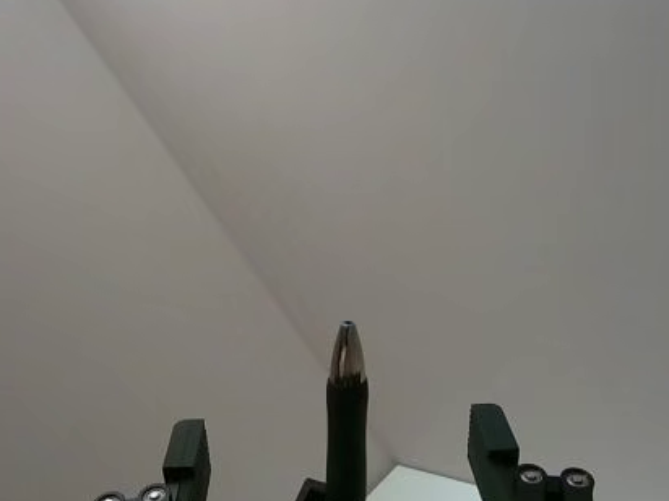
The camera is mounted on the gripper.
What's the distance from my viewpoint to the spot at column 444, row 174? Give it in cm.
46.5cm, roughly.

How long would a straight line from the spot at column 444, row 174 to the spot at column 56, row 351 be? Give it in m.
Roughly 0.468m in a straight line.

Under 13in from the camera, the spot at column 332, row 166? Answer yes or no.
No.

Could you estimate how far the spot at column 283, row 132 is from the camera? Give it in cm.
58.3cm or so.

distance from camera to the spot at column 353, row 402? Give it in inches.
Around 6.7in.

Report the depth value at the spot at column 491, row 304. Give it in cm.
Maybe 52.0cm.

